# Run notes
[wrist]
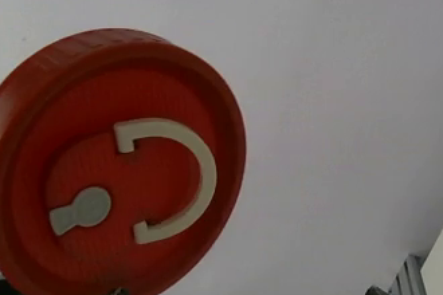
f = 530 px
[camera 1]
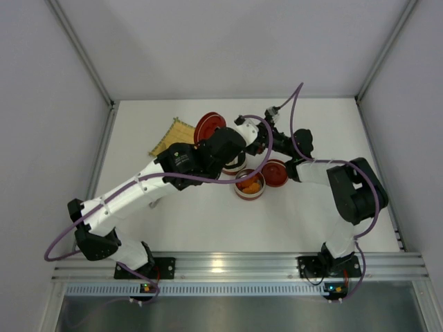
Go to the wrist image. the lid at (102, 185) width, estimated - 106 mm
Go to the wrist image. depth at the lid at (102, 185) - 199 mm
